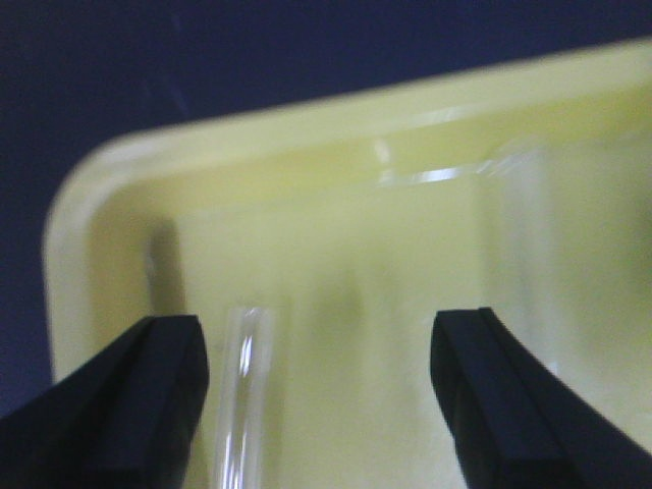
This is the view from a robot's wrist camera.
Judging by eye, the spot at pixel <49, 470> is 0.062m from the camera.
The depth at the spot at pixel <141, 375> is 0.086m.
In camera coordinates, the spot at pixel <620, 78> has a depth of 0.189m.
The distance separating the spot at pixel <203, 272> and the spot at pixel <101, 212> is roughly 0.046m.
Of the spot at pixel <106, 35> and the spot at pixel <101, 212>, the one in front from the camera's view is the spot at pixel <101, 212>.
The spot at pixel <567, 231> and the spot at pixel <49, 470> sit about 0.202m from each other.
Relative to the camera, the spot at pixel <567, 231> sits at a depth of 0.209m.
The spot at pixel <141, 375> and the spot at pixel <106, 35> are 0.193m apart.
